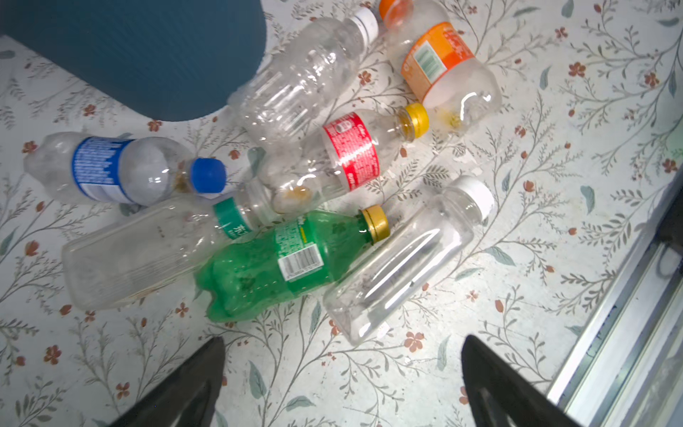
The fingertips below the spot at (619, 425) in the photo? no
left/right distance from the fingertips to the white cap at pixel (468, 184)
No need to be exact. right: 11 centimeters
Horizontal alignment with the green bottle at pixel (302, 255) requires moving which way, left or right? left
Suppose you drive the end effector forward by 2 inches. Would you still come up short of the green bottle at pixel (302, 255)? yes
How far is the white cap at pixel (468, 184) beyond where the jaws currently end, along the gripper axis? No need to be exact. 12 centimeters
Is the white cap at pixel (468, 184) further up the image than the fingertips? yes
